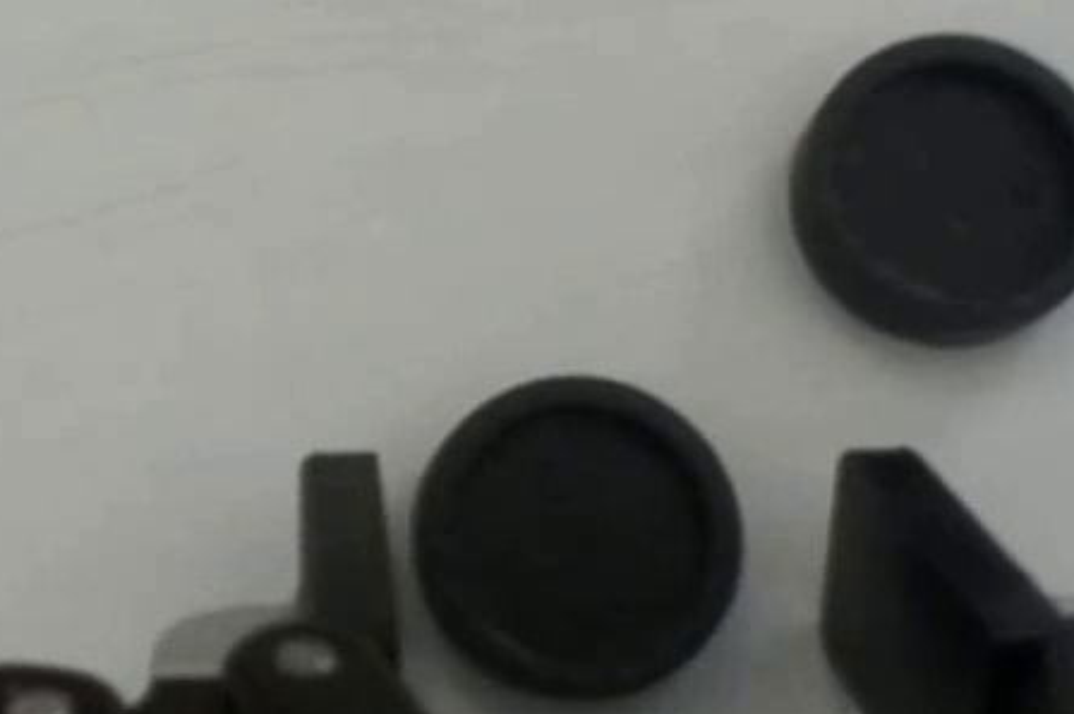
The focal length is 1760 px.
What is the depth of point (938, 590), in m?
0.14
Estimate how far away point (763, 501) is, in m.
0.17
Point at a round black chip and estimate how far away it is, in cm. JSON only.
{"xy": [571, 542], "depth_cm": 16.8}
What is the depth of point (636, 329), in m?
0.18
